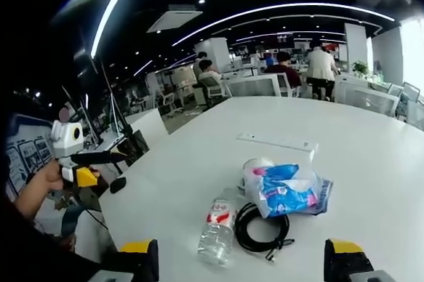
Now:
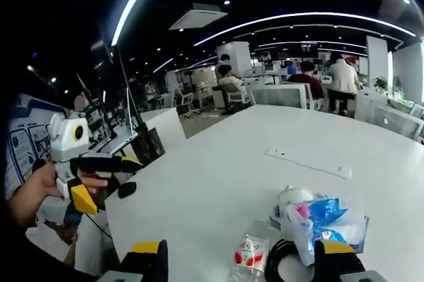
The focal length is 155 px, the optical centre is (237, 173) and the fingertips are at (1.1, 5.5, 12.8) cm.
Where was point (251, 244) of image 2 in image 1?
[219, 206]
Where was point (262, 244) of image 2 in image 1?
[228, 205]
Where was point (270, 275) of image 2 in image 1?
[241, 237]
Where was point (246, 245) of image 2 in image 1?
[215, 206]
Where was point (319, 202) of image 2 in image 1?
[276, 166]
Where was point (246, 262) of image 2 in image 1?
[215, 220]
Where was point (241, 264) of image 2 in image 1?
[211, 222]
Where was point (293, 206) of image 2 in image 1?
[249, 169]
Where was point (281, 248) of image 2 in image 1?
[248, 211]
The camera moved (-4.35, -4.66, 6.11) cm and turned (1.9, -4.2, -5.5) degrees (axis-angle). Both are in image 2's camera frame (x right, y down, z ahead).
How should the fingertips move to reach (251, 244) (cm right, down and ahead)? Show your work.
In image 1: (219, 206)
Lens distortion: too large to triangulate
Depth ≈ 23.7 cm
Right of the camera ≈ 2.2 cm
Down from the camera ≈ 11.8 cm
Offset = (right, down, depth) − fingertips = (2.2, 11.8, 23.7) − (1.1, 5.5, 12.8) = (1.1, 6.3, 10.9) cm
Between the fingers? no
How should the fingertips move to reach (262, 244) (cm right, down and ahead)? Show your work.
In image 1: (228, 205)
Lens distortion: too large to triangulate
Depth ≈ 24.3 cm
Right of the camera ≈ 4.2 cm
Down from the camera ≈ 12.1 cm
Offset = (right, down, depth) − fingertips = (4.2, 12.1, 24.3) − (1.1, 5.5, 12.8) = (3.1, 6.6, 11.5) cm
Between the fingers? no
